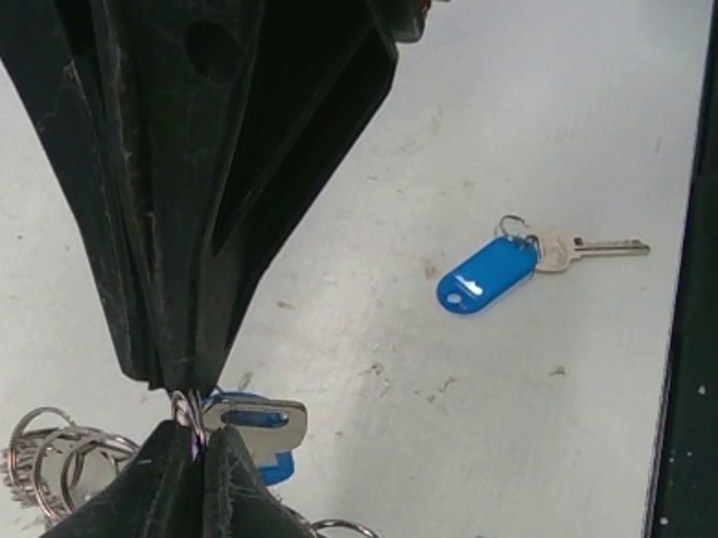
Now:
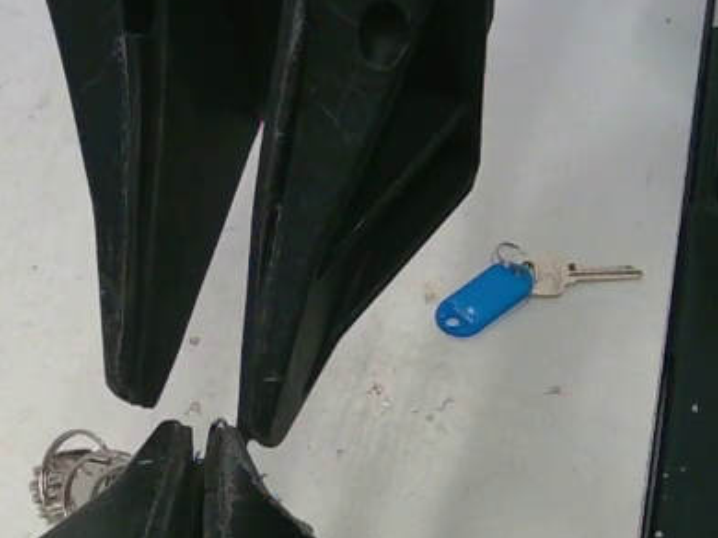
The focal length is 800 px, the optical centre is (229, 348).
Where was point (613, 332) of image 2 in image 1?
[620, 310]
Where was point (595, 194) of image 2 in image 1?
[602, 164]
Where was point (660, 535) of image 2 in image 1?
[665, 522]
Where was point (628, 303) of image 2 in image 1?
[635, 279]
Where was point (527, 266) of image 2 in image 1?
[531, 240]
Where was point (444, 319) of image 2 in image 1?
[446, 295]
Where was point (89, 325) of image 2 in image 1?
[77, 298]
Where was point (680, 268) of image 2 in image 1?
[688, 243]
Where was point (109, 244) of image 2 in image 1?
moved
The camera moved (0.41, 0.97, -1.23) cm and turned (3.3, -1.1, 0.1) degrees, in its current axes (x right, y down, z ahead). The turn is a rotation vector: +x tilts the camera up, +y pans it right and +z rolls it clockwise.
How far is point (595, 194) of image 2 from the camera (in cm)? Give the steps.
In image 1: (602, 164)
Lens distortion: small
Corrected for the turn = (602, 164) rotated by (-3.3, 1.1, -0.1) degrees = (616, 210)
Parallax in x = 616 - 595 = 21 px
Pixels from centre = 616 - 229 = 387 px
Depth = (focal length * move right - pixels from centre * move ahead) / parallax = (800 * 0.41 - 387 * (-1.23)) / 21 = (328 - (-476.01)) / 21 = 804.01 / 21 = 38.3 cm
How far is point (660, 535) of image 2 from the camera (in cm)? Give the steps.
In image 1: (665, 522)
Lens distortion: small
Corrected for the turn = (665, 522) rotated by (-3.3, 1.1, -0.1) degrees = (692, 572)
Parallax in y = 572 - 535 = 37 px
Pixels from centre = 572 - 348 = 224 px
Depth = (focal length * move down - pixels from centre * move ahead) / parallax = (800 * 0.97 - 224 * (-1.23)) / 37 = (776 - (-275.52)) / 37 = 1051.52 / 37 = 28.4 cm
